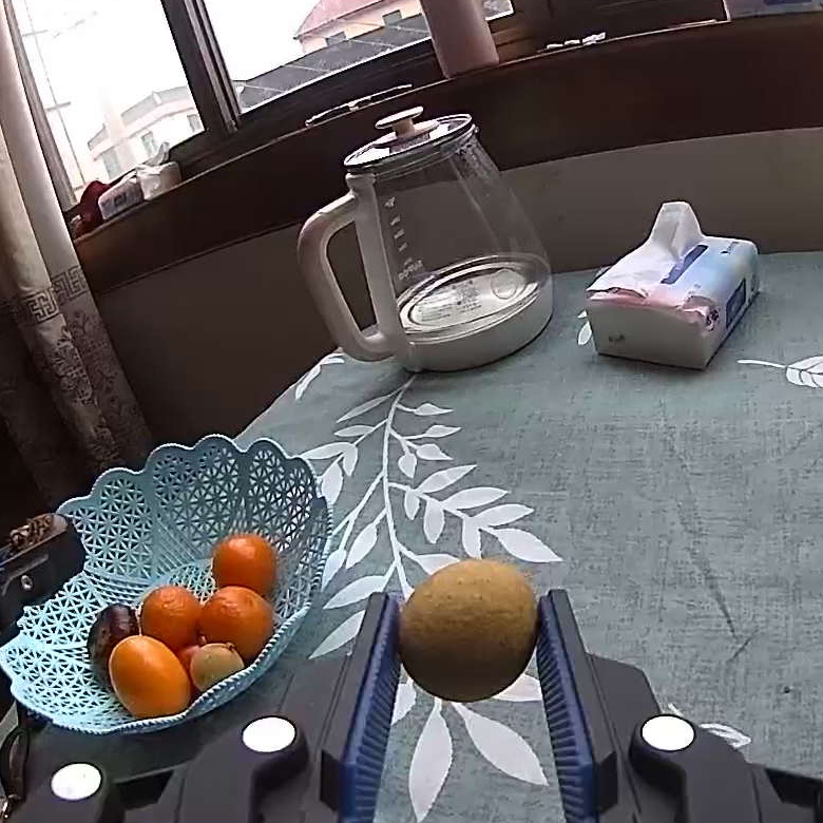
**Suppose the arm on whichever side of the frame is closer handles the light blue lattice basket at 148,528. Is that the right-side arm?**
no

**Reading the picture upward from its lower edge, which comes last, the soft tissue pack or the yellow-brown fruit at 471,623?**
the soft tissue pack

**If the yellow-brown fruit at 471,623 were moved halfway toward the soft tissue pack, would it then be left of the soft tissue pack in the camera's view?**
yes

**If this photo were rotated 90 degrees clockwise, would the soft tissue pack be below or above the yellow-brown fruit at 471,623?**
below

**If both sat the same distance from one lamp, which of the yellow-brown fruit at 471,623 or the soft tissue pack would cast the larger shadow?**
the soft tissue pack

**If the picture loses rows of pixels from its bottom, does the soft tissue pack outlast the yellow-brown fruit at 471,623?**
yes

